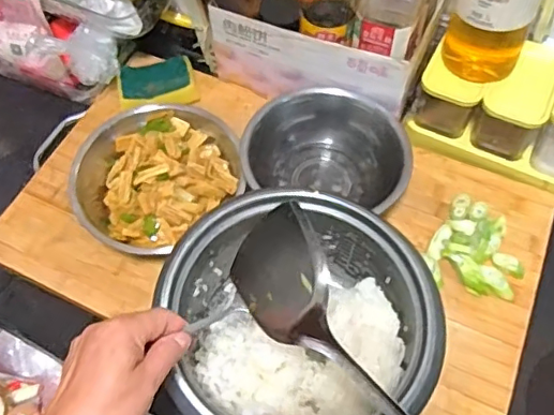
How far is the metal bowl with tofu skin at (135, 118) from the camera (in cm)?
67.7
